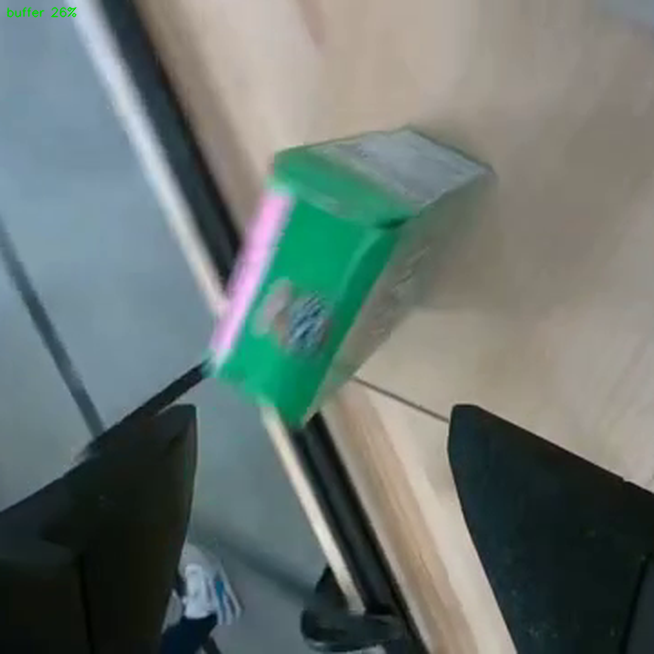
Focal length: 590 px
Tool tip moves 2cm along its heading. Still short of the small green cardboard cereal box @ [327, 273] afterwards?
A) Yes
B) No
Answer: A
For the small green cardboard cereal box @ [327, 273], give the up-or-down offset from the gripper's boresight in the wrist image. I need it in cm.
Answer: up: 1.9cm
